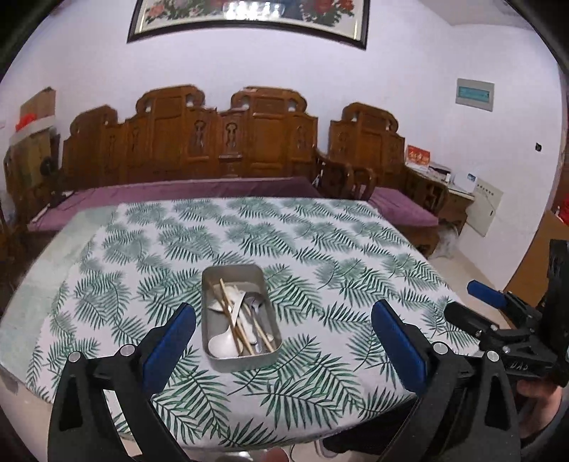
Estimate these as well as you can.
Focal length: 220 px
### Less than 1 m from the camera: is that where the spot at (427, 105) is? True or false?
false

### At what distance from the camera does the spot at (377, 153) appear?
1.5 m

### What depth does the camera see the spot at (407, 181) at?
1.6 m

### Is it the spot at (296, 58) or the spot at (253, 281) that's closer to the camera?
the spot at (253, 281)

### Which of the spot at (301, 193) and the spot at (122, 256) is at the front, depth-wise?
the spot at (122, 256)

